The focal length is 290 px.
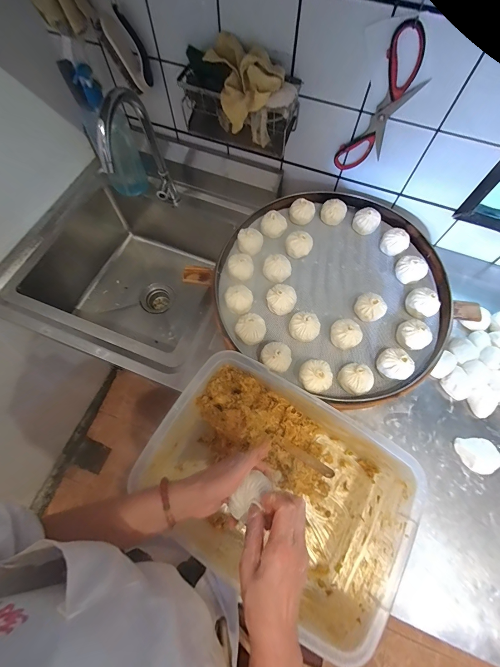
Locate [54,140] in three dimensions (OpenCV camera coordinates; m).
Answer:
(-0.525, -0.519, 0.771)

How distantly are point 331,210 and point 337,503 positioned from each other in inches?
24.51

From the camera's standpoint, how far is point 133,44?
589 mm

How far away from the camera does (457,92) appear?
18.95 inches

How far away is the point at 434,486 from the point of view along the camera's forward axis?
55.4cm

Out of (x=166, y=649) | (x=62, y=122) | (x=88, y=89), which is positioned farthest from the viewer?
(x=62, y=122)

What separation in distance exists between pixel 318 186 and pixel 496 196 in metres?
0.402

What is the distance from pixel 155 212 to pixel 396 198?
0.804 meters

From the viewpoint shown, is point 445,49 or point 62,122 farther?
point 62,122

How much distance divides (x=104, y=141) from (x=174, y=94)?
291mm

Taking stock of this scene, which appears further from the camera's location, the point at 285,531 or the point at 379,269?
the point at 379,269

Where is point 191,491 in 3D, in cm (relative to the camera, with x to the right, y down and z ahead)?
(-7.3, 19.7, 36.5)

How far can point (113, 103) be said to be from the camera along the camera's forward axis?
515 millimetres

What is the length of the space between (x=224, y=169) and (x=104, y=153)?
361 mm

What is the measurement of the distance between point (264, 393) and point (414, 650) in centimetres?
129.8

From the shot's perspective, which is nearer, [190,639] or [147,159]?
[190,639]

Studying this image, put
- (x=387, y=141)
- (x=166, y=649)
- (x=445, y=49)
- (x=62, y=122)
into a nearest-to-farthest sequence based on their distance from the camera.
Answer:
1. (x=166, y=649)
2. (x=445, y=49)
3. (x=387, y=141)
4. (x=62, y=122)

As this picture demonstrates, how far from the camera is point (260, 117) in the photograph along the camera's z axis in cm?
53.4

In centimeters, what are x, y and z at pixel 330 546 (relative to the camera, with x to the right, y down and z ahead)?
(14.4, 38.2, 52.4)

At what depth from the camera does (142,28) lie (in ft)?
1.874

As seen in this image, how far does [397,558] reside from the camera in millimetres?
407

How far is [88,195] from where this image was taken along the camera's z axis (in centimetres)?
87.8

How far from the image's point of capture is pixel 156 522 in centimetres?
35.8
